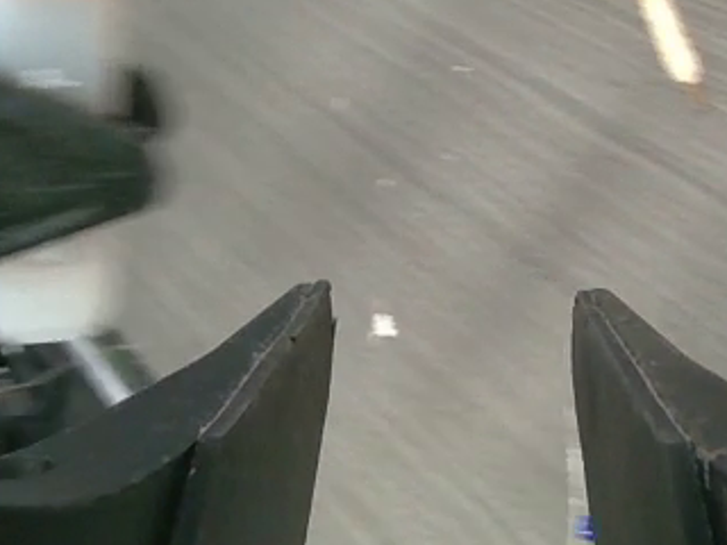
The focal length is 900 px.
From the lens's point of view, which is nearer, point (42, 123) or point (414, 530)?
point (42, 123)

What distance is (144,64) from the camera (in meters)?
0.54

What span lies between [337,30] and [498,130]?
0.12m

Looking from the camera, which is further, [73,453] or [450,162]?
[450,162]

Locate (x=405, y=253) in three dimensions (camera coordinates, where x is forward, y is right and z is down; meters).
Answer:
(0.408, 0.020, -0.009)

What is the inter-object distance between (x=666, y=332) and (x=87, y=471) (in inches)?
11.61

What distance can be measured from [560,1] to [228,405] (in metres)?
0.35

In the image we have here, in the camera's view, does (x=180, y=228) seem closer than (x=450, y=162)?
No

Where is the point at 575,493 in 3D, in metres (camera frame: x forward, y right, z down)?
(0.340, 0.081, 0.084)

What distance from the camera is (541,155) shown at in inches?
15.13

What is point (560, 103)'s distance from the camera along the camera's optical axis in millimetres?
386

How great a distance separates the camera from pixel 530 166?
0.39 m

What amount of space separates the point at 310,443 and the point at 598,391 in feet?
0.14

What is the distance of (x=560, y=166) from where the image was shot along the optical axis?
1.239ft

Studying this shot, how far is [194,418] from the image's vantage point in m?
0.09

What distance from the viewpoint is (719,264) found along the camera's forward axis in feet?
1.09

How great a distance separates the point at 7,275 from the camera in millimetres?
172

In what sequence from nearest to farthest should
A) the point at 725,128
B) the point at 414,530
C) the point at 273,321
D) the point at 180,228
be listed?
the point at 273,321, the point at 725,128, the point at 414,530, the point at 180,228

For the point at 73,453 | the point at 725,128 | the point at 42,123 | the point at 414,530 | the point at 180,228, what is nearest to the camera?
the point at 73,453

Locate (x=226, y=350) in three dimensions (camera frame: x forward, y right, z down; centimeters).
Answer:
(11.3, -1.7, 0.9)

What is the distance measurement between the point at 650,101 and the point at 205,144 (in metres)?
0.24

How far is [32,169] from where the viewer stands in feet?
0.51

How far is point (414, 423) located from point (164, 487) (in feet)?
1.04
